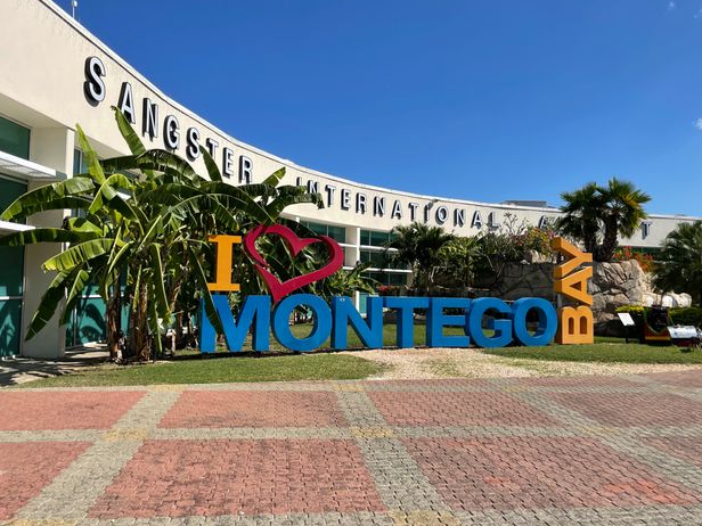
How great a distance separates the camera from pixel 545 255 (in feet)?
104

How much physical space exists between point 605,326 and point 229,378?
802 inches

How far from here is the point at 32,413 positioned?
8.94 m

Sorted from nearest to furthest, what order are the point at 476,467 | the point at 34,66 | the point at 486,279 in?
the point at 476,467 < the point at 34,66 < the point at 486,279

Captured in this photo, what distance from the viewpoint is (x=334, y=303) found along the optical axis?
16.7 m

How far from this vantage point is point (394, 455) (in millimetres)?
7105

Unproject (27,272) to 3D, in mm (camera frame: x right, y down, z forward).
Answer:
(-8733, 259, 14960)

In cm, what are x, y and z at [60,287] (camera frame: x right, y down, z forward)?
(-657, 55, 1253)

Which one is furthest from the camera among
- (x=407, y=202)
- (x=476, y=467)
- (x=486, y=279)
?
(x=407, y=202)

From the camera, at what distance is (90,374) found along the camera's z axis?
12.6m

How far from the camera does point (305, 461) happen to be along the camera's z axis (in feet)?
22.4

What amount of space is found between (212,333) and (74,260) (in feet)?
14.2

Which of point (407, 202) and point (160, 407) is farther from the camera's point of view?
point (407, 202)

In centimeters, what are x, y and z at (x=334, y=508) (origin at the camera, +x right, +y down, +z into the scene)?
(-16, 242, 547)

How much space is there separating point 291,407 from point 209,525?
15.1ft

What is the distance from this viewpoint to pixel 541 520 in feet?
17.2

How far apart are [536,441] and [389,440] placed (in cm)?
209

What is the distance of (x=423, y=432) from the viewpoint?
8.23 metres

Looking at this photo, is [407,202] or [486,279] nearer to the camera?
[486,279]

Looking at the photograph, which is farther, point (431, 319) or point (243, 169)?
point (243, 169)

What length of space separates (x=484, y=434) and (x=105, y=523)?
17.1 ft

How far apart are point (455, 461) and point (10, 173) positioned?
13.2m

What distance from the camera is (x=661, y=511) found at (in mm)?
5513
